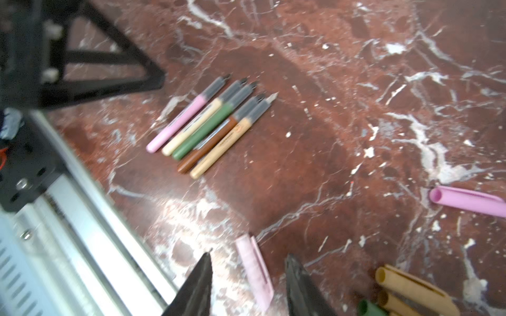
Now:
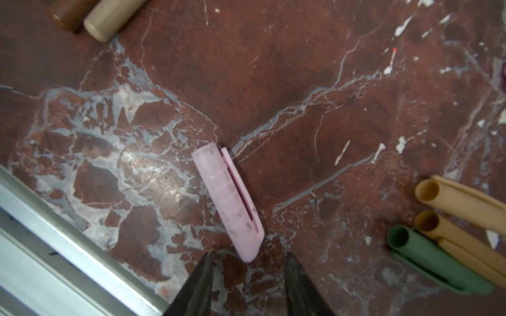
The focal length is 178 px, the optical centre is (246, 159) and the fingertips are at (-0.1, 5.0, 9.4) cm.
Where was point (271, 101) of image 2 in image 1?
[279, 210]
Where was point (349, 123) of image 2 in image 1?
[326, 225]
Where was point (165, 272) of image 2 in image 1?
[214, 312]
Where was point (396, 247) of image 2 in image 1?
[361, 315]
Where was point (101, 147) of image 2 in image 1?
[188, 231]
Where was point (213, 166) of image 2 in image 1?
[246, 248]
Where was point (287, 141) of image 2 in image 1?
[288, 234]
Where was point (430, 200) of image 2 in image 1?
[382, 282]
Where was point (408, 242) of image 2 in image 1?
[367, 311]
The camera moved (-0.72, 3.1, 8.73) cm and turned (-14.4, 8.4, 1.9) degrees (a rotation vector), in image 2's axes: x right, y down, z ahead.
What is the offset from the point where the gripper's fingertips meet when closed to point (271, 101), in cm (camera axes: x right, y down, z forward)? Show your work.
Same point in image 1: (279, 210)
Lens distortion: small, but non-square pixels can throw off triangulation
Depth ≈ 9.9 cm
Right of the camera ≈ 1.4 cm
Down from the camera ≈ -3.0 cm
From the fingertips = (right, down, depth) - fingertips = (1.4, -3.0, 9.9) - (-0.1, 5.0, 9.4) = (1.5, -8.0, 0.5) cm
Between the fingers? no
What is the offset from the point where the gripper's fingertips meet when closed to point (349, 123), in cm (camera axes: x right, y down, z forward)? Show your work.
Same point in image 1: (326, 225)
Lens distortion: small
Corrected for the turn = (326, 225) rotated by (14.4, -8.4, -1.9) degrees = (294, 173)
Disparity in x = 294 - 349 = -55 px
Pixels from centre = 294 - 246 = 48 px
Depth = (focal length × move right - pixels from centre × move ahead) / disparity = (178 × (-0.72) - 48 × 8.73) / (-55) = (-128.16 - 419.04) / (-55) = -547.2 / (-55) = 9.9 cm
Right of the camera = (x - centre x) × depth / focal length = (349 - 246) × 9.9 / 178 = 5.7 cm
Down from the camera = (y - centre y) × depth / focal length = (123 - 159) × 9.9 / 178 = -2.0 cm
From the fingertips = (right, down, depth) - fingertips = (5.7, -2.0, 9.9) - (-0.1, 5.0, 9.4) = (5.8, -7.0, 0.5) cm
Between the fingers? no
